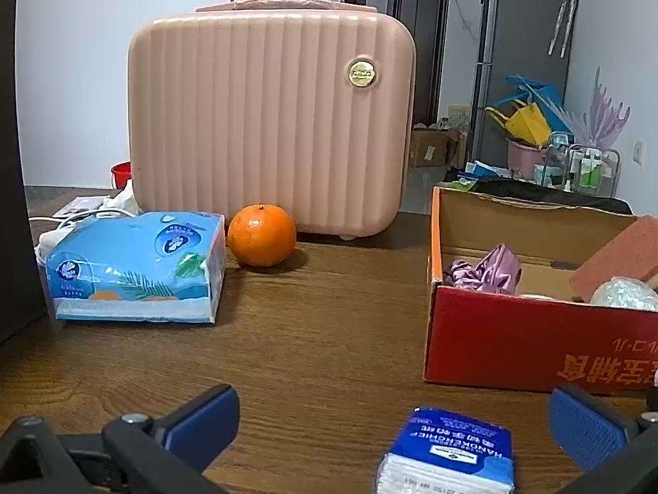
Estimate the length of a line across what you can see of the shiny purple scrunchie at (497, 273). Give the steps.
Actual span ≈ 5.4 cm
Edges: (452, 263), (520, 271)
Span in the image = √((520 − 452)² + (271 − 263)²) = 68 px
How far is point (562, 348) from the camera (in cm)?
28.6
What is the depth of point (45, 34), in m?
2.274
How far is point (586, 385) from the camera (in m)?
0.299
